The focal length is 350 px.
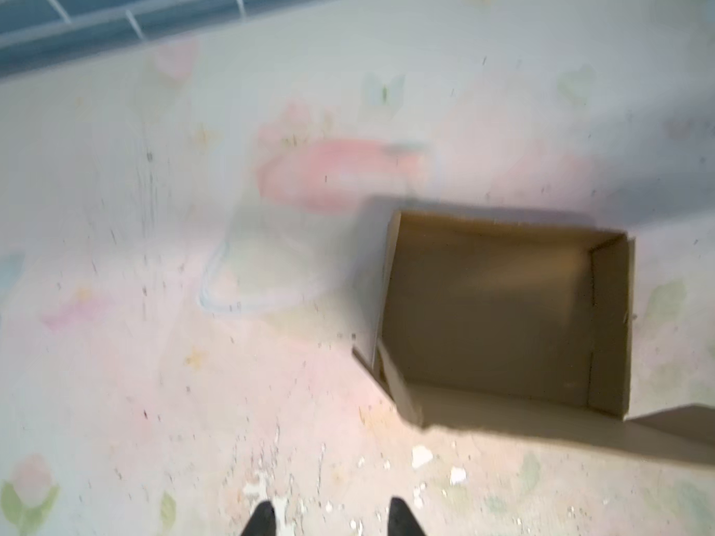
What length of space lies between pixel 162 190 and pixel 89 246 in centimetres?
9.5

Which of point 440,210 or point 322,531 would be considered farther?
point 440,210

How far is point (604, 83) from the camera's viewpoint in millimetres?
405

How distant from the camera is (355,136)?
386mm

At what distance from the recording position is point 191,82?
39.7 cm

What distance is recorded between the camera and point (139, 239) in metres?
0.354

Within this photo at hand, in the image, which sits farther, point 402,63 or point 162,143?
point 402,63

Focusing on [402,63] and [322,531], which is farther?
[402,63]

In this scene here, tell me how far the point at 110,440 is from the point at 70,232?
8.21 inches

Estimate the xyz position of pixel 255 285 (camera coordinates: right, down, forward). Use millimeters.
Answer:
(-104, 19, 346)

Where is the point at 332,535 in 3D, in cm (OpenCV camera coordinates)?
(-2.3, 22.8, 29.3)

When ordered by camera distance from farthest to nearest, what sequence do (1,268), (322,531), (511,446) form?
1. (1,268)
2. (511,446)
3. (322,531)

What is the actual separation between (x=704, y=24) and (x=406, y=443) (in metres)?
0.499

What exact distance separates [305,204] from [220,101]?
0.147 meters

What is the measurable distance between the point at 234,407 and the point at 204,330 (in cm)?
7.8

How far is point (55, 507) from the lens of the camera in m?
0.291

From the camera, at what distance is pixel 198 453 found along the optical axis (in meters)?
0.306

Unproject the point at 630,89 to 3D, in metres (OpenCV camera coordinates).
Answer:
(0.273, -0.165, 0.404)

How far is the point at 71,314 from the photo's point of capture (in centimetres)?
33.4

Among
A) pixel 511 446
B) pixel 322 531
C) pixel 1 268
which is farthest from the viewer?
pixel 1 268

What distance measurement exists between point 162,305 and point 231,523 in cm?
20.8

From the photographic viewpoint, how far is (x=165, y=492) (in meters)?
0.297

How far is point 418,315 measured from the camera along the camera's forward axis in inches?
13.44
